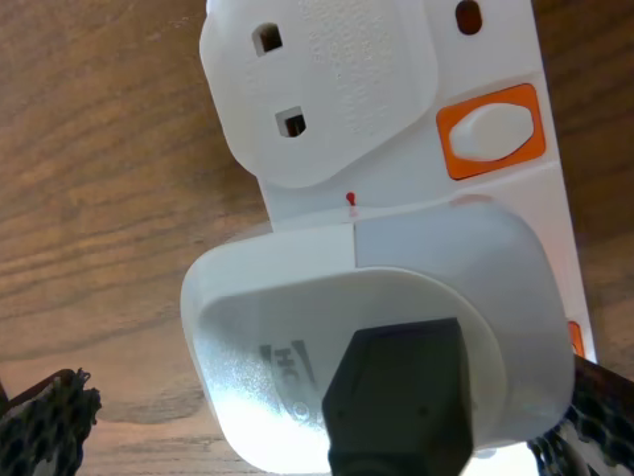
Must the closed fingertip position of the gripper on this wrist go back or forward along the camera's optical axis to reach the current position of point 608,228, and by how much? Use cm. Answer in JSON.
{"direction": "forward", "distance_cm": 1.8}

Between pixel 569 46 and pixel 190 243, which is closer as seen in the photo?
pixel 569 46

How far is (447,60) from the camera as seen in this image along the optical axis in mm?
87

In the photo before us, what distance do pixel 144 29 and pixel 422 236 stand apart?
0.107m

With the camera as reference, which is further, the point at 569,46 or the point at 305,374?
the point at 569,46

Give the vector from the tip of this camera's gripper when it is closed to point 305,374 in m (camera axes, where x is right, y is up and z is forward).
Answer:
(0.006, 0.010, -0.020)

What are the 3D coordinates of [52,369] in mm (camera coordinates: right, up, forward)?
(-109, -54, 168)

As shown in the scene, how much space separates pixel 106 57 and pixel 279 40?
6.7 cm

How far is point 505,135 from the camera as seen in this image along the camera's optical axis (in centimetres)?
9.2

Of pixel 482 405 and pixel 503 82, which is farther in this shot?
pixel 503 82

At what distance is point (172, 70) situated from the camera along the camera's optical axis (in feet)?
0.412

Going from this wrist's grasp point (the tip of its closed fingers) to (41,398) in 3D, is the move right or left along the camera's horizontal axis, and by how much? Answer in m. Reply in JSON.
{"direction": "left", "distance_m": 0.043}

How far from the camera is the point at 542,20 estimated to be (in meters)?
0.104

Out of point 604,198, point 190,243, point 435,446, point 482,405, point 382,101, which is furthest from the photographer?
point 190,243

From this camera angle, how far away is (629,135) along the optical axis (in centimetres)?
10.7

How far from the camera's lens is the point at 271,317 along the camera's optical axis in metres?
0.074

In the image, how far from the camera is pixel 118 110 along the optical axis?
0.434ft

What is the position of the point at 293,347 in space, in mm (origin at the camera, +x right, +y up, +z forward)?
(-4, -19, 74)

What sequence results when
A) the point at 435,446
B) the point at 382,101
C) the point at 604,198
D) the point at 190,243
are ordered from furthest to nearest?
the point at 190,243
the point at 604,198
the point at 382,101
the point at 435,446

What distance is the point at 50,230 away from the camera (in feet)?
0.491

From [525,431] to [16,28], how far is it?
17.7cm

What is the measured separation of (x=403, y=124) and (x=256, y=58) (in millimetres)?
35

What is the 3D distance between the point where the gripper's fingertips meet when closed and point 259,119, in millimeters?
61

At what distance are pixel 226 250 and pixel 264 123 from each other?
0.033m

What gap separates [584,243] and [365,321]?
7.8 cm

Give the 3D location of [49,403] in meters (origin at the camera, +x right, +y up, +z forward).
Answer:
(-0.049, -0.031, 0.075)

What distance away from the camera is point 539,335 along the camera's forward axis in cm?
6.7
